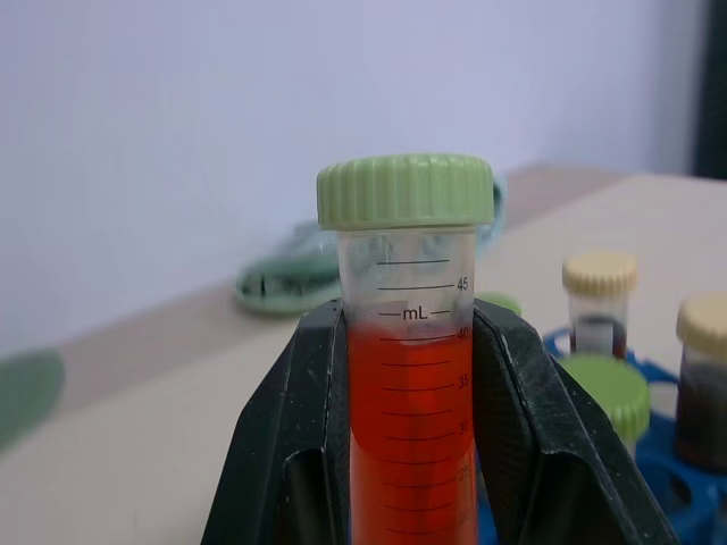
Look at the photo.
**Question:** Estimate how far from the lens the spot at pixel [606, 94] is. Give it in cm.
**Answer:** About 86.4 cm

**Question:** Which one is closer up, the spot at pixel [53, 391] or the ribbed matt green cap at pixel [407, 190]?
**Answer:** The ribbed matt green cap at pixel [407, 190]

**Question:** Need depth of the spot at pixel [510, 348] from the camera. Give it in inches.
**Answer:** About 3.0 in

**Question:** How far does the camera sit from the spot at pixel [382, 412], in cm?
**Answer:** About 8.5 cm

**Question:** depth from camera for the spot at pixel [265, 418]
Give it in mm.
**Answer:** About 63 mm

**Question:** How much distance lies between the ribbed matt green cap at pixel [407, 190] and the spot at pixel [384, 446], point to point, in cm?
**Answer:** About 4.9 cm

